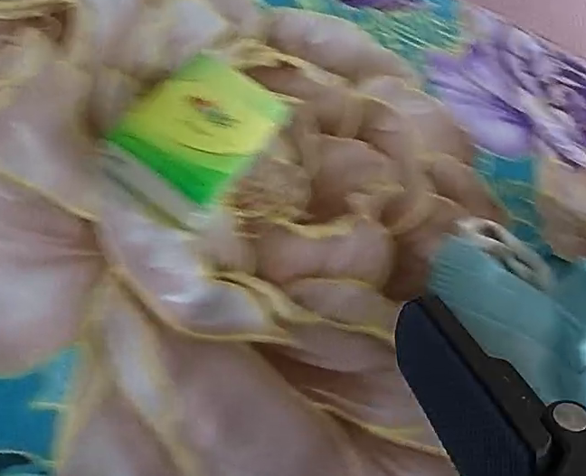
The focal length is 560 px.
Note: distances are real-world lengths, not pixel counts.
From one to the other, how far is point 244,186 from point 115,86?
73 mm

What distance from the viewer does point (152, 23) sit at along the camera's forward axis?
0.253 metres

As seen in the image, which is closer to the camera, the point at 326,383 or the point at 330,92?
the point at 326,383

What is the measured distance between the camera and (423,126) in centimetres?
27.3

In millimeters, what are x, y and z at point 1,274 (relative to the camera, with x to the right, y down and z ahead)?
(-102, 16, 179)

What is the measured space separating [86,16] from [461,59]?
0.705ft

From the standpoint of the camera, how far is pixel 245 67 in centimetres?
25.8

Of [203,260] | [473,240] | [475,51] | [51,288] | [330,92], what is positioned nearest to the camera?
[51,288]

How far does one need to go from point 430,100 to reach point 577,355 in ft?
0.542

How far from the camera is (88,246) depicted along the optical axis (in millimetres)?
194

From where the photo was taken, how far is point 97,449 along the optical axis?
16.5cm

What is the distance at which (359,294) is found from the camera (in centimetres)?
21.6

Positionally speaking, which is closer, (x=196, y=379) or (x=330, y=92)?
(x=196, y=379)

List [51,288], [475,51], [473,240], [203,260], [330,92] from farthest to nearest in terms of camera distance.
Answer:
[475,51] > [330,92] > [473,240] > [203,260] > [51,288]

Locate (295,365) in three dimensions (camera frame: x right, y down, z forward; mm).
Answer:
(2, 46, 198)

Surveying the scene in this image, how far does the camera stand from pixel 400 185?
0.819 ft

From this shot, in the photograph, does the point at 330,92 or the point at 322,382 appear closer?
the point at 322,382

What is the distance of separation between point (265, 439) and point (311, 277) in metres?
0.064

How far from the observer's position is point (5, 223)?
186 millimetres

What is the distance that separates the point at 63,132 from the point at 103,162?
0.022 metres

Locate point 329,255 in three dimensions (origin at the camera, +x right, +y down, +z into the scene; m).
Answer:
(0.015, 0.007, 0.221)

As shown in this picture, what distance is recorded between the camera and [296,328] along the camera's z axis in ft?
0.670

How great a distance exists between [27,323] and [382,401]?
5.08 inches
